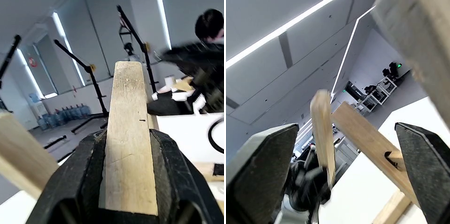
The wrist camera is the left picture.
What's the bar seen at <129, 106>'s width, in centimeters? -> 2.8 centimeters
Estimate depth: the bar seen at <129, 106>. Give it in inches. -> 4.4 inches
